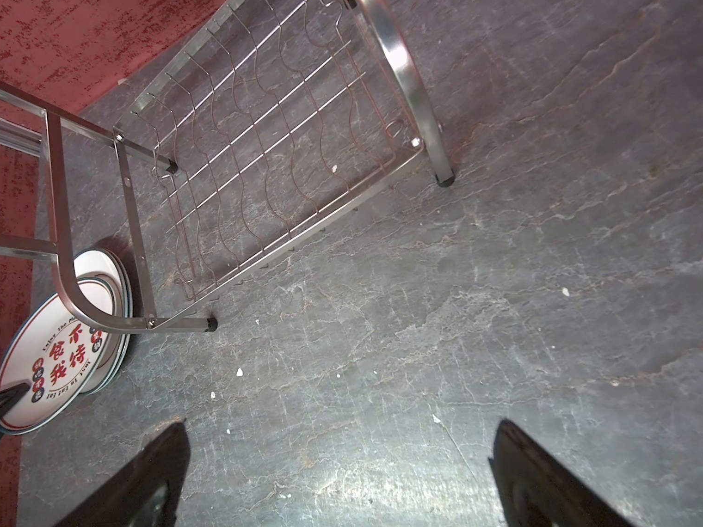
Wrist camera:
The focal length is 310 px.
Operator: How far ahead, along the approach direction, is the dish rack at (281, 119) from the gripper fingers?
Robot: I'd say 349mm.
Operator: Is the dish rack positioned to the left or right of the gripper in this frame?
Robot: Going by the photo, left.
Operator: In the tool frame, what's the up-or-down component of the offset to the dish rack from the tool axis?
Robot: Offset is 69mm up.
